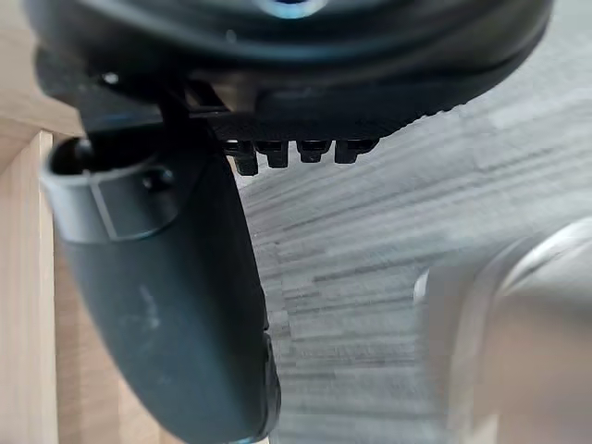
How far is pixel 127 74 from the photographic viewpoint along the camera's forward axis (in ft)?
0.162

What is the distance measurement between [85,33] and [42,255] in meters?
0.502

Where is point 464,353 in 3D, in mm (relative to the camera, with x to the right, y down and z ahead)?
(293, 232, 498)

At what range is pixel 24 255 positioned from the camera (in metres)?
0.403

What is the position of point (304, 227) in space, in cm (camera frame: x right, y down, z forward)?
(0.8, 0.5, 69.7)

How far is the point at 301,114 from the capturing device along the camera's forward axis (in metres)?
0.063

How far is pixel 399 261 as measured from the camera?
1.879ft

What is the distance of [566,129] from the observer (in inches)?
17.86

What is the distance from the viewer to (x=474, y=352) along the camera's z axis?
0.490m

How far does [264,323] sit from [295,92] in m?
0.070

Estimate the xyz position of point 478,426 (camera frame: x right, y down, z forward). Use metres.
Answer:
(0.306, 0.350, 0.475)

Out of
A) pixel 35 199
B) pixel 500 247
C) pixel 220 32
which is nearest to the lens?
pixel 220 32

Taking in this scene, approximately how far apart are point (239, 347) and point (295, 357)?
2.182ft

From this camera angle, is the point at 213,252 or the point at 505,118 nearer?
the point at 213,252

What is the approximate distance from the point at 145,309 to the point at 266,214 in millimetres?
707

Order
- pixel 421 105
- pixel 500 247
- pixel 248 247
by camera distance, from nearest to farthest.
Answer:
pixel 421 105 < pixel 248 247 < pixel 500 247

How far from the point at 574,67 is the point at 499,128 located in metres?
0.143

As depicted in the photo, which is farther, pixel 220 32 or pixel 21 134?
pixel 21 134

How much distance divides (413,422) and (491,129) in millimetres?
570

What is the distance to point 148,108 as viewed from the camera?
53 millimetres

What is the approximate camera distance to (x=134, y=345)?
65 mm

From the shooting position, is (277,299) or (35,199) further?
(277,299)

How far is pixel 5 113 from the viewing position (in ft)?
1.355
